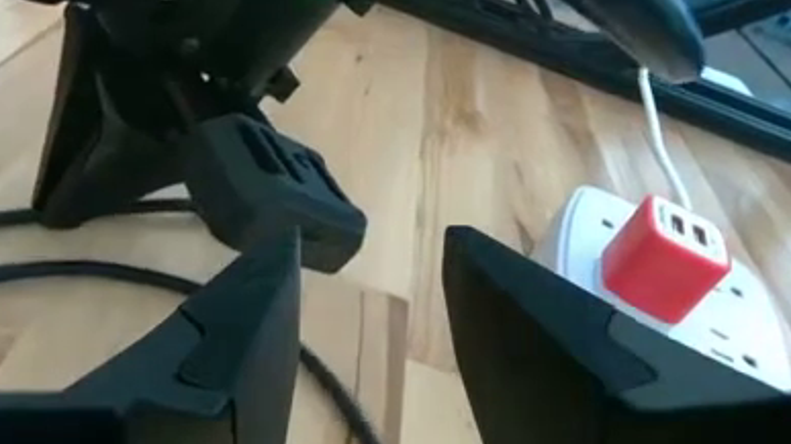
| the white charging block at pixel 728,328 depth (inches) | 9 |
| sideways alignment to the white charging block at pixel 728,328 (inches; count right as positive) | 5 |
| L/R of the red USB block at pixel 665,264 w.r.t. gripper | right |
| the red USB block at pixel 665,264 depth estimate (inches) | 9 |
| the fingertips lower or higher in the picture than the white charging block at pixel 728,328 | higher |
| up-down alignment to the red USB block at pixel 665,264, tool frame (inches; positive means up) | -2 |
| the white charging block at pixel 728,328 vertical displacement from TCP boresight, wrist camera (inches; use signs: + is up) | -3 |
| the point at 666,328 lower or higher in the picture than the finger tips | lower |
